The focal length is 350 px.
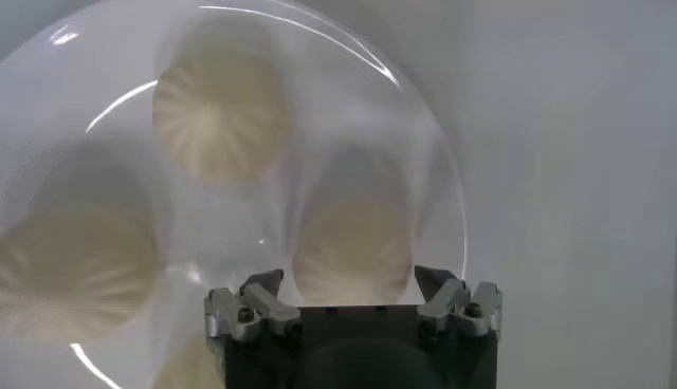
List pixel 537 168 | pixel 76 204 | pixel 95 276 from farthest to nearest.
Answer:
1. pixel 537 168
2. pixel 76 204
3. pixel 95 276

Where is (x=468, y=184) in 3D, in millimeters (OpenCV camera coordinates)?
(98, -12, 267)

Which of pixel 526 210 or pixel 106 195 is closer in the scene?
pixel 106 195

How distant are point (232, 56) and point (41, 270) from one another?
15.3 centimetres

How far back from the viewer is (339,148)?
0.243 metres

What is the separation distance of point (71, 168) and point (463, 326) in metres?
0.239

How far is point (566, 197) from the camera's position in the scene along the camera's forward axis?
28.3 centimetres

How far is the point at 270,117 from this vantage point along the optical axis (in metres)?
0.202

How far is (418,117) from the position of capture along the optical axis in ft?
0.766

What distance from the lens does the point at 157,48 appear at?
0.682 ft

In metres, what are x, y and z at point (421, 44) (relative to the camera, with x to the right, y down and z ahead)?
(0.059, -0.115, 0.255)

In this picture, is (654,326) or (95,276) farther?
(654,326)

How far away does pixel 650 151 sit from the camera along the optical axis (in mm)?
293

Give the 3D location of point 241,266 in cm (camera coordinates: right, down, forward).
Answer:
(-6.8, 4.6, 24.0)

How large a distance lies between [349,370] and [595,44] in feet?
1.038

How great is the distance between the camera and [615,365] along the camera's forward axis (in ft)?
0.981

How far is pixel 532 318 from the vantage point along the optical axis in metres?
0.284

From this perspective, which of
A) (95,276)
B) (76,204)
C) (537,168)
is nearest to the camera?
(95,276)

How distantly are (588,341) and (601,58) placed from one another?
23.7 centimetres

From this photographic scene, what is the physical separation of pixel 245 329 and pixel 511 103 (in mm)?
250

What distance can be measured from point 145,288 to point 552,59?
335 millimetres

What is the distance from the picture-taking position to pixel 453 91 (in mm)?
261

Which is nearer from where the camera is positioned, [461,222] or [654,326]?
[461,222]
